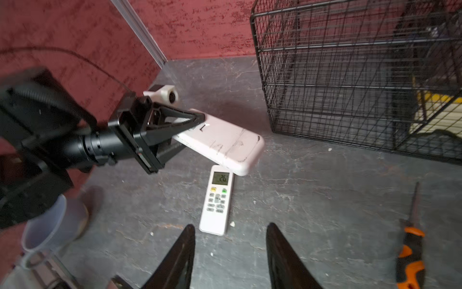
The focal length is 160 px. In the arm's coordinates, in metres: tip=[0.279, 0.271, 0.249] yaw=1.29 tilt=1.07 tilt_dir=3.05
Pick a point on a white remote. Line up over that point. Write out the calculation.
White remote: at (217, 203)
Spot straight below the gripper: (271, 245)
Error right in the image ≈ -0.097 m
Error up in the image ≈ 0.071 m
Image right, in the arm's axes = (cos(yaw), sin(yaw)) = (cos(1.29), sin(1.29)) = (0.277, 0.961)
Image up, in the arm's axes = (-sin(yaw), cos(yaw)) = (-0.961, 0.277)
Move = error right × image right + error up × image up = -0.097 × (0.277, 0.961) + 0.071 × (-0.961, 0.277) = (-0.095, -0.074) m
Goal = tip + move = (0.279, 0.271) + (-0.095, -0.074) = (0.184, 0.197) m
Length of the move = √((-0.095)² + (-0.074)²) = 0.120 m
Already lined up (within 0.02 m)? 0.120 ≥ 0.02, so no
